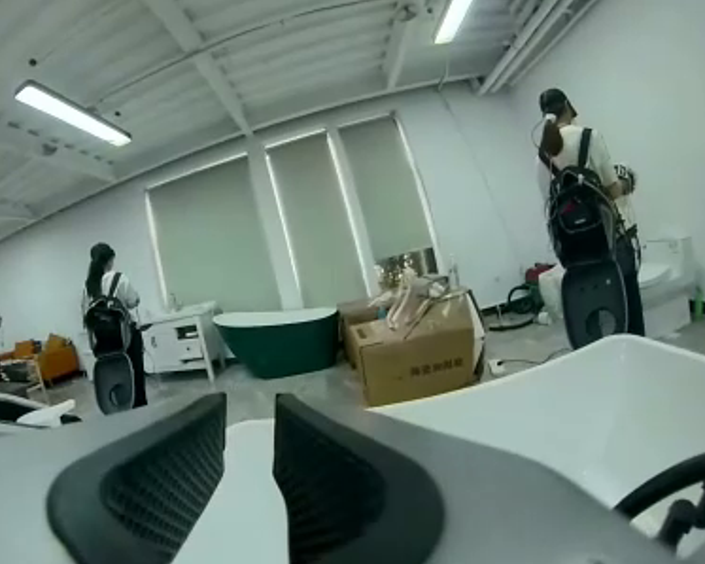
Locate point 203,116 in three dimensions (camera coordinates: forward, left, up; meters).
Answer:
(2.482, 1.501, 1.812)

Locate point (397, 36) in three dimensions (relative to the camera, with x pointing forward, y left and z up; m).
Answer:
(2.143, -0.569, 2.113)

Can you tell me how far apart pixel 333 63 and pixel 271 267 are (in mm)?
2340

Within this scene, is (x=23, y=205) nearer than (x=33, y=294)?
Yes

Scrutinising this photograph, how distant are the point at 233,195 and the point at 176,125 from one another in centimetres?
108.0

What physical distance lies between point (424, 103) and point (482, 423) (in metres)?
3.471

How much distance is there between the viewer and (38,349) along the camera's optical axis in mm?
2760

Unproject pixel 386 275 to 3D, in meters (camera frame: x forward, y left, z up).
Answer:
(3.444, -0.395, 0.074)

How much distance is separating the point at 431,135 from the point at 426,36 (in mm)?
1102

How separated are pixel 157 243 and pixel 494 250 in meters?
4.154

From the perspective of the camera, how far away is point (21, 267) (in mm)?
2689

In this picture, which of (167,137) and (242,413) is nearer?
(242,413)

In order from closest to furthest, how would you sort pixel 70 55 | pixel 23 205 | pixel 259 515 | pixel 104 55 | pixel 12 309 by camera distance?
pixel 259 515, pixel 70 55, pixel 104 55, pixel 23 205, pixel 12 309

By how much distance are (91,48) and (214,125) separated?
1730mm

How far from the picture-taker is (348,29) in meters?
2.027

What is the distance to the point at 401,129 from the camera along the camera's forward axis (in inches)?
128.26

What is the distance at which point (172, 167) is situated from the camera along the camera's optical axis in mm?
2981

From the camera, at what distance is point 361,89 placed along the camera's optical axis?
9.443ft

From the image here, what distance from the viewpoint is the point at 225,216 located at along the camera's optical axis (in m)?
3.179

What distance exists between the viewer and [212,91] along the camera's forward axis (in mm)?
2154

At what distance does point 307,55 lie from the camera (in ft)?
7.216

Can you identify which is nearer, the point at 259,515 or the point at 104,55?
the point at 259,515

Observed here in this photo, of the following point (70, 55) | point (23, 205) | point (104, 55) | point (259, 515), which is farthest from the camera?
point (23, 205)
